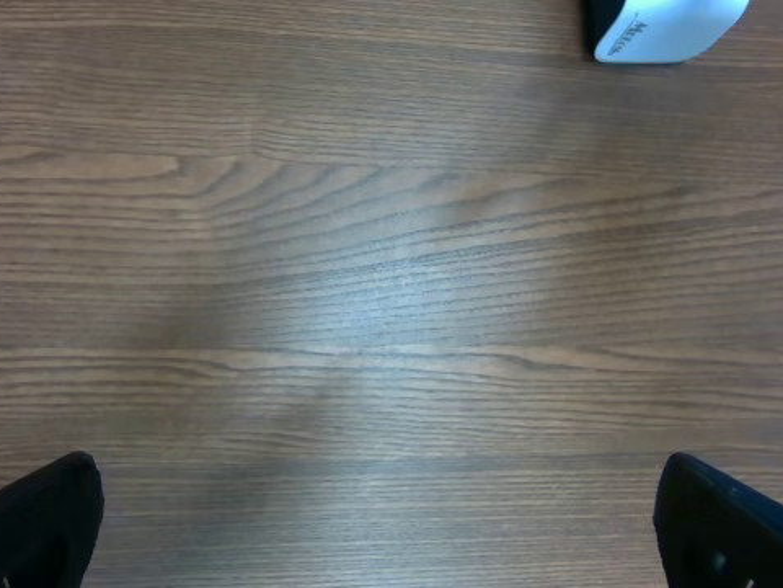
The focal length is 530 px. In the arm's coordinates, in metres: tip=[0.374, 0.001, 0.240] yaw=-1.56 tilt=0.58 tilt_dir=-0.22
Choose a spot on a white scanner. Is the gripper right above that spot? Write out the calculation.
White scanner: at (648, 31)
Where the gripper would land: (309, 390)
Gap right in the image ≈ 0.221 m
Gap up in the image ≈ 0.242 m
Image right, in the arm's axes = (cos(yaw), sin(yaw)) = (cos(-1.56), sin(-1.56)) = (0.011, -1.000)
Image up, in the arm's axes = (-sin(yaw), cos(yaw)) = (1.000, 0.011)
Move = gap right × image right + gap up × image up = 0.221 × (0.011, -1.000) + 0.242 × (1.000, 0.011) = (0.244, -0.218) m
Target = tip + move = (0.374, 0.001) + (0.244, -0.218) = (0.618, -0.217) m
Distance to move = √(0.244² + (-0.218)²) = 0.327 m
Lined up (within 0.02 m)? 0.327 ≥ 0.02, so no
